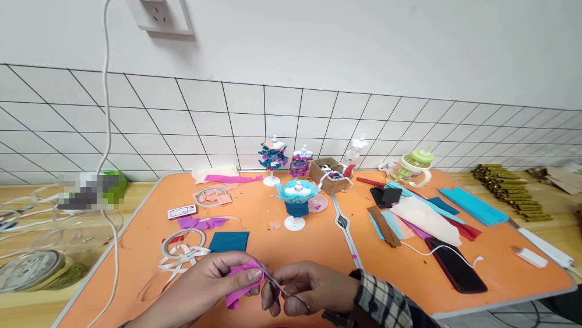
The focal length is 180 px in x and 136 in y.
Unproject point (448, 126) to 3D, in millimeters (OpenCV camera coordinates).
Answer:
(591, -183, 634)

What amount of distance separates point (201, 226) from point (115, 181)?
0.410 metres

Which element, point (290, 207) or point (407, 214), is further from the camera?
point (407, 214)

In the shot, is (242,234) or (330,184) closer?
(242,234)

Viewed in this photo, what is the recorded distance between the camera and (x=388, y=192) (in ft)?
1.924

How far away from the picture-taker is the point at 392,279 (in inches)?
16.41

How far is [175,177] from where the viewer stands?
26.66 inches

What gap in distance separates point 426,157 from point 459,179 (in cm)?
44.9

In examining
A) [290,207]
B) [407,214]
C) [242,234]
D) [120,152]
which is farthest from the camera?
[120,152]

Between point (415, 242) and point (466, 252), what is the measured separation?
0.550 ft

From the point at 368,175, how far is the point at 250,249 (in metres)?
0.560

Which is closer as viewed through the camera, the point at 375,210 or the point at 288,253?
the point at 288,253

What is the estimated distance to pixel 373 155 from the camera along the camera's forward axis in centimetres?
72.5

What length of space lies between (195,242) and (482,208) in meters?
0.978

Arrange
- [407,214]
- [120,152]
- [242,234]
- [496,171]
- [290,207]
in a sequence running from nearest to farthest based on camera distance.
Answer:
1. [290,207]
2. [242,234]
3. [407,214]
4. [120,152]
5. [496,171]

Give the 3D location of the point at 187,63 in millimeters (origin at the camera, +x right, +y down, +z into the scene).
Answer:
(-223, -289, 433)

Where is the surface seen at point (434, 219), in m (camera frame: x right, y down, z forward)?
(0.463, 0.238, 0.534)

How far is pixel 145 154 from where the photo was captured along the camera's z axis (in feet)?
2.138

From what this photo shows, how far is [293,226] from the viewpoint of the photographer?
53.5 cm

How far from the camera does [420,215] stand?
550 mm

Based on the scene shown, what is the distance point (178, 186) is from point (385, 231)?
26.96 inches

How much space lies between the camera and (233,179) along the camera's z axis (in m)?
0.691

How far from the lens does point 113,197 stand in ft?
2.151
